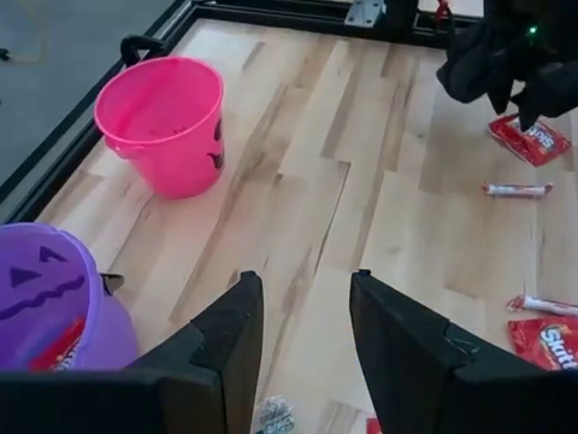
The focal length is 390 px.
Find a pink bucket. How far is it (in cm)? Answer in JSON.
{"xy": [157, 107], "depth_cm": 51.0}
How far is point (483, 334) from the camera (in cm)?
37.6
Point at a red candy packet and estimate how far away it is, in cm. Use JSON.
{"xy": [537, 145], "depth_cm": 49.3}
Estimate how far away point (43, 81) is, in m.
2.129
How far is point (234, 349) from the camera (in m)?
0.066
